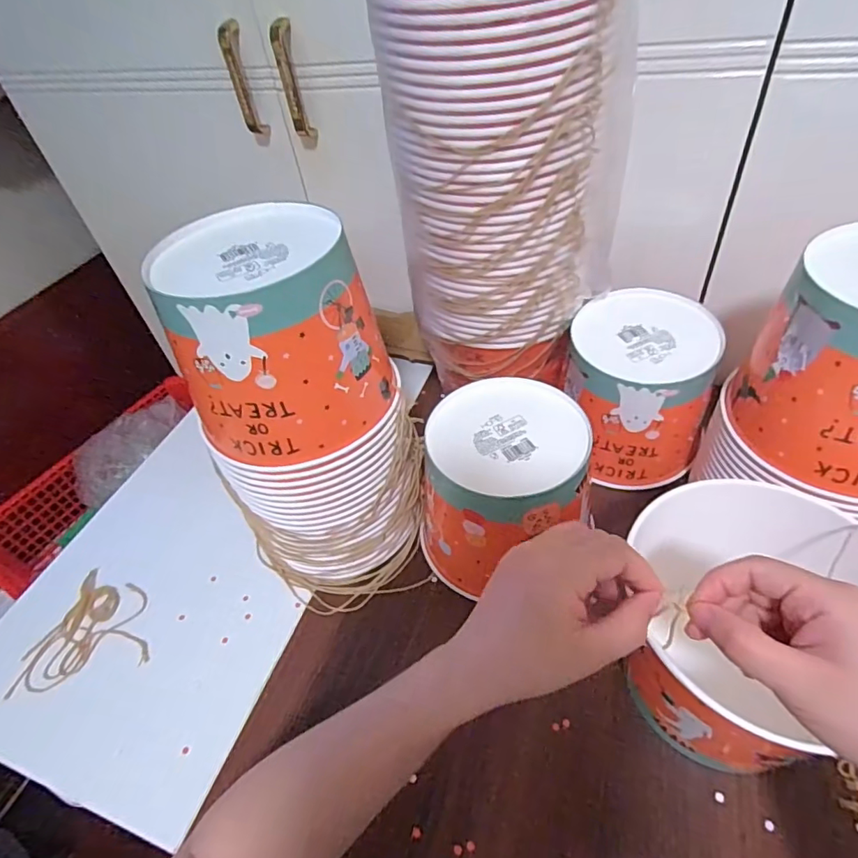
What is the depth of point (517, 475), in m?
0.394
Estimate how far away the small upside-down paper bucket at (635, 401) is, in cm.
51.6
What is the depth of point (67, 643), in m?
0.482
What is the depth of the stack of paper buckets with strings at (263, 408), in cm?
42.0
